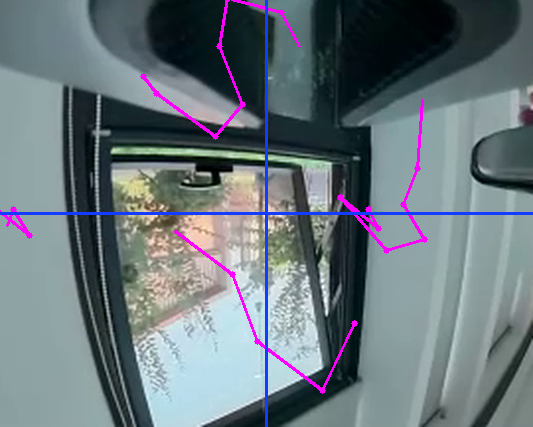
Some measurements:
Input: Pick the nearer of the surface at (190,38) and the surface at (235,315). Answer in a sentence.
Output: The surface at (190,38) is closest.
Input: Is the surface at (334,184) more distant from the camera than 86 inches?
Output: No.
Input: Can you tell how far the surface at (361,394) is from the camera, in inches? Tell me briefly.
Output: Depth: 35.2 inches.
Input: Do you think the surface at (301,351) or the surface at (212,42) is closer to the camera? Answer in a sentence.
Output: The surface at (212,42) is closest.
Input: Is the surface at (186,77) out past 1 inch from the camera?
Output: Yes.
